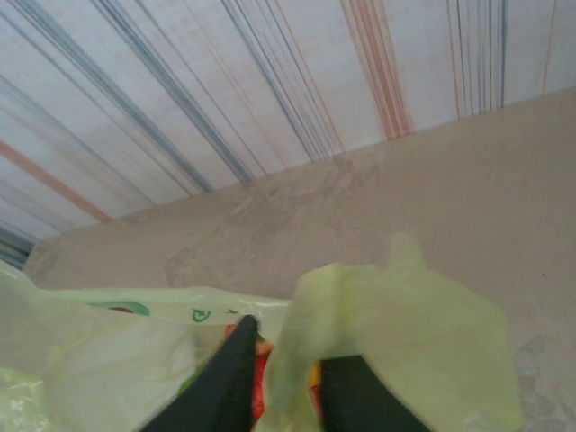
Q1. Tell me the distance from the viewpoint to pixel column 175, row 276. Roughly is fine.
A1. 58 cm

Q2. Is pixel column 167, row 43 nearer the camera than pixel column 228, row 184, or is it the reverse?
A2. pixel column 167, row 43

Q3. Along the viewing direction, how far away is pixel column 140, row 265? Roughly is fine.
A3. 63 cm

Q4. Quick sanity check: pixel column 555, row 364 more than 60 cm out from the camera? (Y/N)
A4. N

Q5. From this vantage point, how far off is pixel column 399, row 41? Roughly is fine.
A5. 42 cm

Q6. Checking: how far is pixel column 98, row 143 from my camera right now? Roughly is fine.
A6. 58 cm

